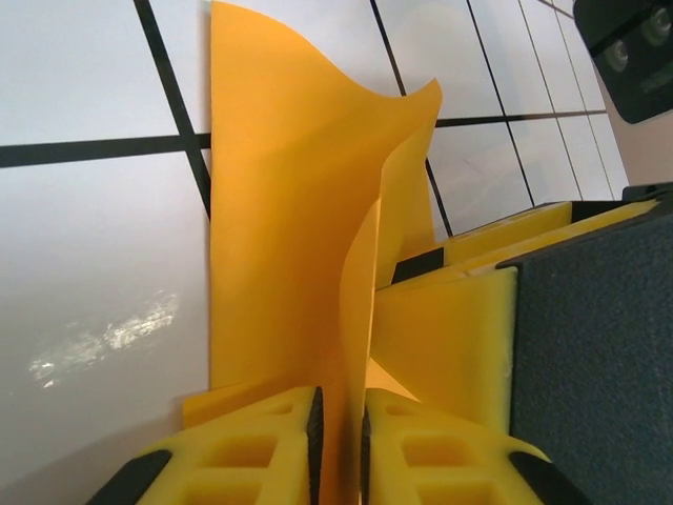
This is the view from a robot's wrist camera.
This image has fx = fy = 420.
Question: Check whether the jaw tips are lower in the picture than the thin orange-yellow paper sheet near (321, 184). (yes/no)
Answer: Yes

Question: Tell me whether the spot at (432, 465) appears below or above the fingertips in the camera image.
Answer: Below

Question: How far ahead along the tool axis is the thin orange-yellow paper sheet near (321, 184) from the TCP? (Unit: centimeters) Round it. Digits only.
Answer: 5

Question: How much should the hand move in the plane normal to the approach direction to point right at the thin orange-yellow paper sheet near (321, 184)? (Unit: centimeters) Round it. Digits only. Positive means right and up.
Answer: [-1, 4]

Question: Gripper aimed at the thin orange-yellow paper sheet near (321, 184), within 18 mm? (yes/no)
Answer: No

